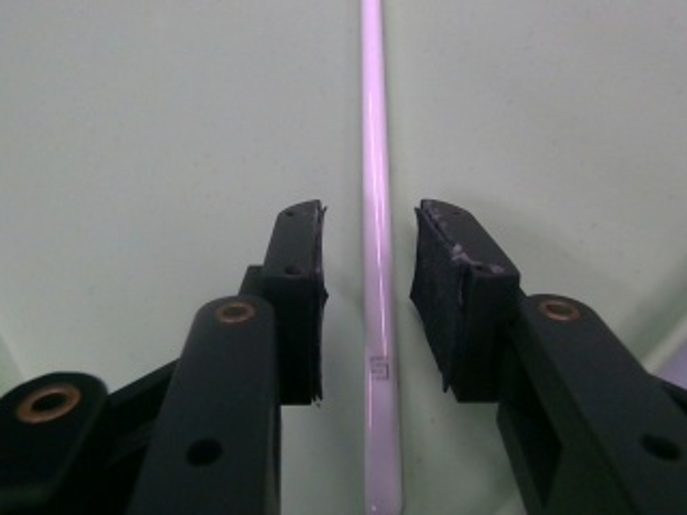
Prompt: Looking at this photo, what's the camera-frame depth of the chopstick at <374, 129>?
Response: 0.125 m

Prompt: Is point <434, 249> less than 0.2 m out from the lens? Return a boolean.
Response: True

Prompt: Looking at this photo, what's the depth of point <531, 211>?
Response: 0.108 m

